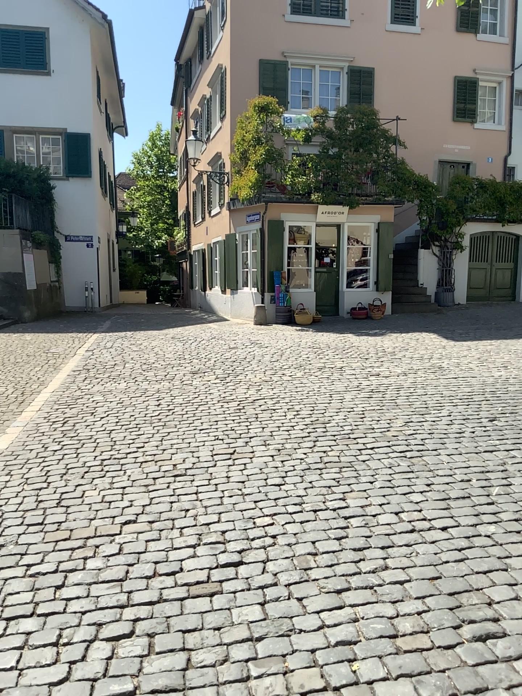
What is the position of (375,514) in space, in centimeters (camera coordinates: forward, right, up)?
(356, 69, -103)

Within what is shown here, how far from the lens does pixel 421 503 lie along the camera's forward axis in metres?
3.67

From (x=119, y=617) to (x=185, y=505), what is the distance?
1230 millimetres

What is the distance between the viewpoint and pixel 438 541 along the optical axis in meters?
3.20

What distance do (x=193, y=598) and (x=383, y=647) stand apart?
908 mm

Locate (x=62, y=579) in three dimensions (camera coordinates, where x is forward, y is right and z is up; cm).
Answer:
(294, -101, -118)

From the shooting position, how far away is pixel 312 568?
296 cm

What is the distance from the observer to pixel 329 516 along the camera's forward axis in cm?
354

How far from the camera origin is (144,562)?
122 inches

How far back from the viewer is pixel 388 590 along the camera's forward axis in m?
2.75

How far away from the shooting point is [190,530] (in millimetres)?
3465

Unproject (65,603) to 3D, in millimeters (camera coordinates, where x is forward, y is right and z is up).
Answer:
(2721, -924, -1209)

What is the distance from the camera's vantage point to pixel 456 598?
2674 millimetres

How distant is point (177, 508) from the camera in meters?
3.80
